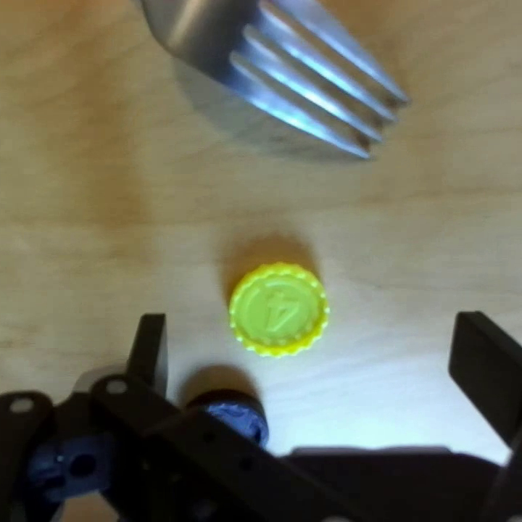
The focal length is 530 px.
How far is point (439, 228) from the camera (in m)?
0.162
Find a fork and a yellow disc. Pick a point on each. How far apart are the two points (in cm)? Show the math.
Fork: at (281, 65), depth ≈ 13.0 cm
Yellow disc: at (278, 310), depth ≈ 16.8 cm
Gap in the image plane ≈ 6.3 cm
Depth gap = 16.8 - 13.0 = 3.8 cm
Total distance = √(gap in the image plane² + depth gap²) = √(6.3² + 3.8²) = 7.4 cm
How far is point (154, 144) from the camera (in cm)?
15.1
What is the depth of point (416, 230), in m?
0.162
